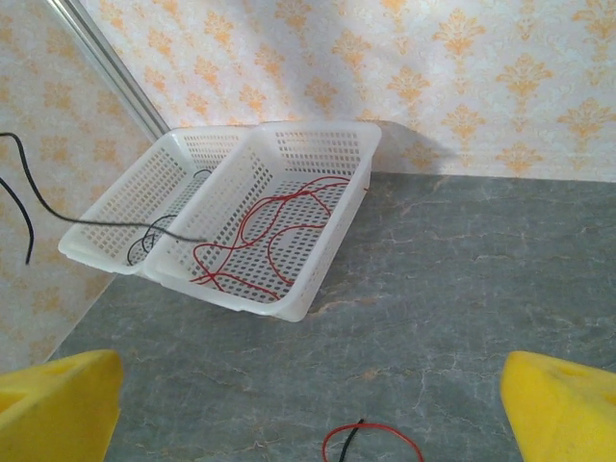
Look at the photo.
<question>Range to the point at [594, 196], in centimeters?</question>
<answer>Looks like 49.0 cm.</answer>
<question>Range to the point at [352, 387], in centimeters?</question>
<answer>Looks like 43.4 cm.</answer>
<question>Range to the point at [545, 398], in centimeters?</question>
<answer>Looks like 7.8 cm.</answer>
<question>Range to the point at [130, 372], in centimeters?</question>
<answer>Looks like 55.8 cm.</answer>
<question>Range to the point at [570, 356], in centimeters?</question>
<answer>Looks like 38.0 cm.</answer>
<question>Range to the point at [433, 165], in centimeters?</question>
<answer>Looks like 60.8 cm.</answer>
